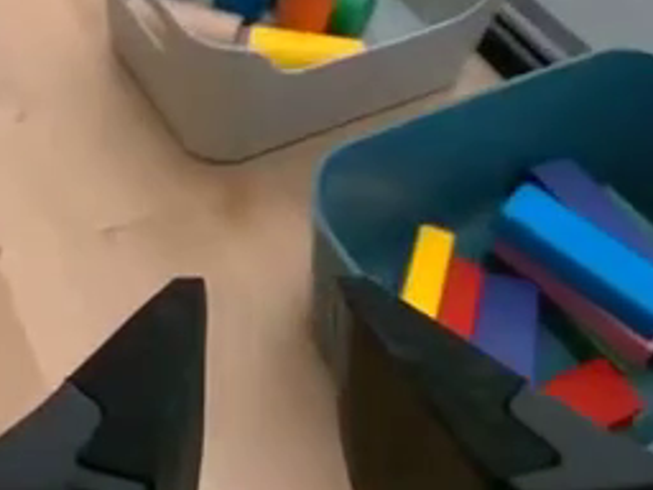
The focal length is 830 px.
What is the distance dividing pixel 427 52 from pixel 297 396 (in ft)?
0.630

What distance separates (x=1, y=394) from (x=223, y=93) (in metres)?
0.159

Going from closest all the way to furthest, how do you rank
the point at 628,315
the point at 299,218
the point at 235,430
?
the point at 235,430 → the point at 628,315 → the point at 299,218

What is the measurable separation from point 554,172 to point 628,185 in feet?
0.149

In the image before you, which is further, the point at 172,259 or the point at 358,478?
the point at 172,259

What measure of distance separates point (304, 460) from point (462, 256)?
0.396 ft

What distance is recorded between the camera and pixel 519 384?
8.0cm

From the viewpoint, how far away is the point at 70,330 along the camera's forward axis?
1.093 feet

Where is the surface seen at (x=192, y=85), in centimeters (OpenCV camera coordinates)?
(-6.2, -7.3, 36.8)

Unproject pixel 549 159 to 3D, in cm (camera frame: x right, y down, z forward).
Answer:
(10.1, -4.1, 40.5)

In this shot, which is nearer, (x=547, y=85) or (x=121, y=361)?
(x=121, y=361)

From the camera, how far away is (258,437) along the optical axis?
325 mm

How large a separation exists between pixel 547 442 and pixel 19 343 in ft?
0.967

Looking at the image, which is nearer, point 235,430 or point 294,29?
point 235,430

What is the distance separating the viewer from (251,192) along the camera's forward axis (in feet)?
1.306

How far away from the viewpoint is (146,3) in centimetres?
36.6

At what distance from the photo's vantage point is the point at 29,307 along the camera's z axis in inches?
13.20

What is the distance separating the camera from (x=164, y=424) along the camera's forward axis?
67 mm

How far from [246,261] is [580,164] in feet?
0.549

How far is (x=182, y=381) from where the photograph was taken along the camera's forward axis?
76mm

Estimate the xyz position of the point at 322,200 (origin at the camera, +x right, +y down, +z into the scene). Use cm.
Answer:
(-0.3, -1.7, 31.2)

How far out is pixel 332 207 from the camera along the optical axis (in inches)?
12.83

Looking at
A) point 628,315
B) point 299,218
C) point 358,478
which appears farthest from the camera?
point 299,218
